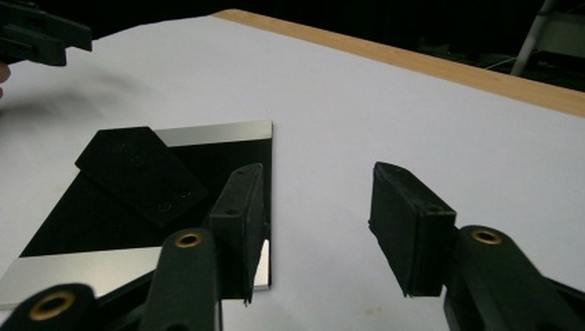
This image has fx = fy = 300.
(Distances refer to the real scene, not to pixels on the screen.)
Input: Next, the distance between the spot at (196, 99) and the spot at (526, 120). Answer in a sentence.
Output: In the real scene, the spot at (196, 99) and the spot at (526, 120) are separated by 312 millimeters, point to point.
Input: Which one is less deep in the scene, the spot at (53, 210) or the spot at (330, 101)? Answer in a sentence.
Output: For the spot at (53, 210) versus the spot at (330, 101), closer to the camera is the spot at (53, 210).
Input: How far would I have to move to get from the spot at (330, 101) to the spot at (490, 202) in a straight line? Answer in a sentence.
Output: The estimated distance from the spot at (490, 202) to the spot at (330, 101) is 164 millimeters.
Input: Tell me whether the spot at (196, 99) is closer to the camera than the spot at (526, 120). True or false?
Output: false
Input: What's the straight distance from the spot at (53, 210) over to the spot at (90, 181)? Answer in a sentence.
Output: Measured in 3D, the distance from the spot at (53, 210) to the spot at (90, 181) is 31 millimeters.
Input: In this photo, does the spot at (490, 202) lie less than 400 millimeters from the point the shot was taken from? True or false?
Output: true
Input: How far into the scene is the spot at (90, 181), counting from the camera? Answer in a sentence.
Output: The spot at (90, 181) appears at a camera distance of 229 millimeters.
